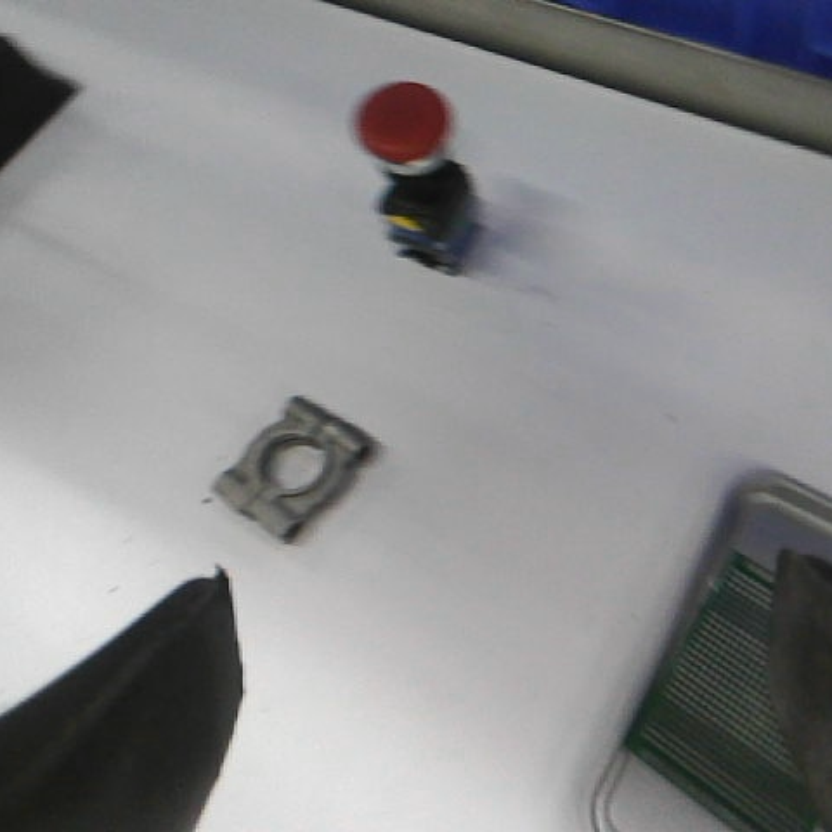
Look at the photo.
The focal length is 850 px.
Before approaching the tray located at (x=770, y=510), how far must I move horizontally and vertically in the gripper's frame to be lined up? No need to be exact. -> right 101 millimetres, down 81 millimetres
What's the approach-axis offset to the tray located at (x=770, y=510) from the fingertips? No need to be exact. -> about 188 millimetres
